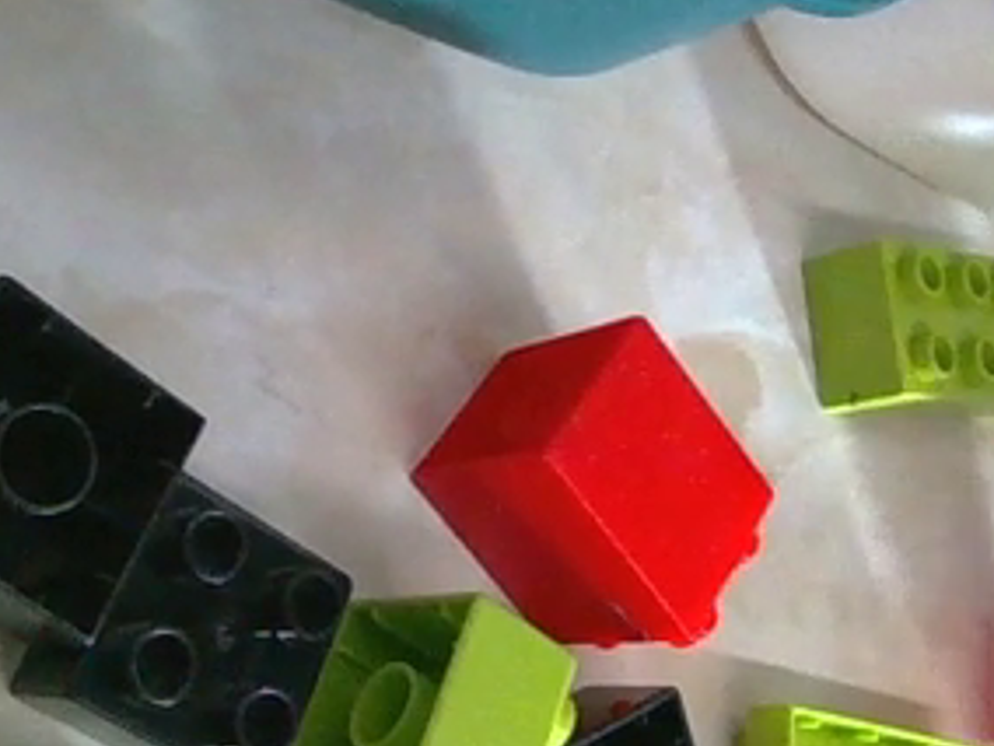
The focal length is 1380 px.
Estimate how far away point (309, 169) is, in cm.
22.0
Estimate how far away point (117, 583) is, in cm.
16.3
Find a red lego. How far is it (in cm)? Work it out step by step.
Location: (586, 471)
Edge pixels: (497, 361), (711, 621)
Apparent size = sqrt((711 - 497)^2 + (621 - 361)^2) = 337 px
Physical size: about 5.2 cm
Distance from the camera = focal length * physical size / apparent size = 1380 * 5.2 / 337 = 21.3 cm
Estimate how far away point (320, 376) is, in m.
0.213
